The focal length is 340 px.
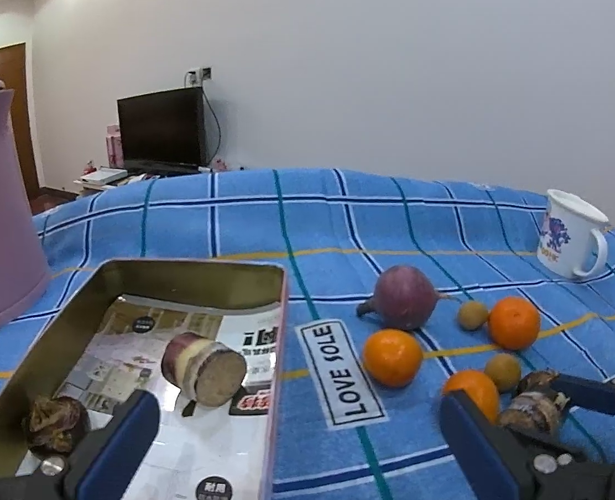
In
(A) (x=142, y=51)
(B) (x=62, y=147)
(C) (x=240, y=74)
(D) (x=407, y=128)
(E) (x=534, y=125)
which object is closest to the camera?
(E) (x=534, y=125)

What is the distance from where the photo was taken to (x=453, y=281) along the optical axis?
32.3 cm

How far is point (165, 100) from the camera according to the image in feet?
5.435

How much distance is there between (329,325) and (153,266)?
0.473ft

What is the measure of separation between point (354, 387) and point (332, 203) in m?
0.249

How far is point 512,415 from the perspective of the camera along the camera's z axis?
0.146 meters

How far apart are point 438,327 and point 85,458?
0.842ft

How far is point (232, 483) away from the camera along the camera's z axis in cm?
13.5

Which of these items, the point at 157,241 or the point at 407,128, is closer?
the point at 157,241

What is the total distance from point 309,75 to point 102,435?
5.171 ft

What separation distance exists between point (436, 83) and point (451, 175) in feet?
1.251

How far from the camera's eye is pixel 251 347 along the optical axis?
223mm

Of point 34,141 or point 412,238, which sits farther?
point 34,141

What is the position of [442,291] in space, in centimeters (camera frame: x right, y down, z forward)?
(12.9, 3.7, 30.4)

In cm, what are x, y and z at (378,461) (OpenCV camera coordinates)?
(3.9, 11.0, 15.0)

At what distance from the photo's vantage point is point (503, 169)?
1.155m

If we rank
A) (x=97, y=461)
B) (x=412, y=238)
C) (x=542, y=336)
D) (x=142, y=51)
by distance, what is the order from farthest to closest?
(x=142, y=51)
(x=412, y=238)
(x=542, y=336)
(x=97, y=461)

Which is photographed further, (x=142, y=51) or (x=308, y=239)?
(x=142, y=51)

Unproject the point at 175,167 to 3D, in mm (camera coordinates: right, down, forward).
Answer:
(-750, -492, 1800)

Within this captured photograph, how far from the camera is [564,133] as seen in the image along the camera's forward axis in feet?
3.153

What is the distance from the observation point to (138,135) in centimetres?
185.7

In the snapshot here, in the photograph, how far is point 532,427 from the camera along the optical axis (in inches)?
5.23

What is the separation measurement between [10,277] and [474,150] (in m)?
1.412
